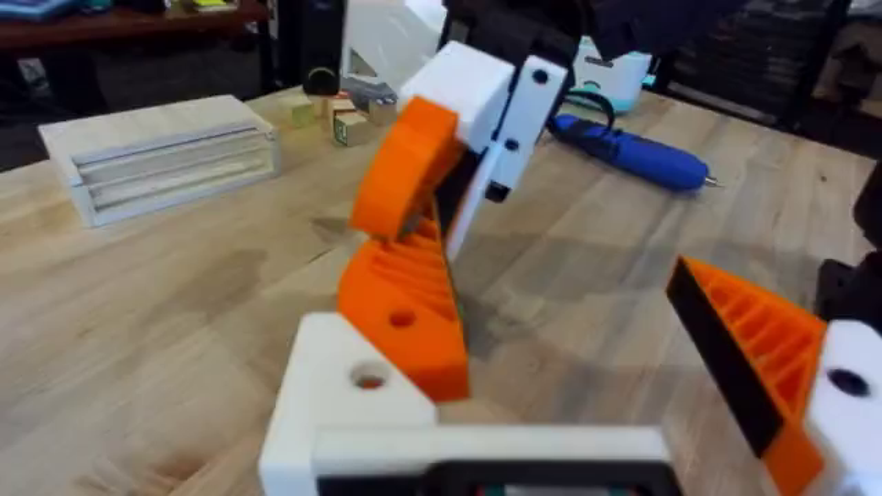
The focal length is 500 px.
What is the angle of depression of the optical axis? Approximately 37 degrees.
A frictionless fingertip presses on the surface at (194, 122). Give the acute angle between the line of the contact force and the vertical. Approximately 2 degrees.
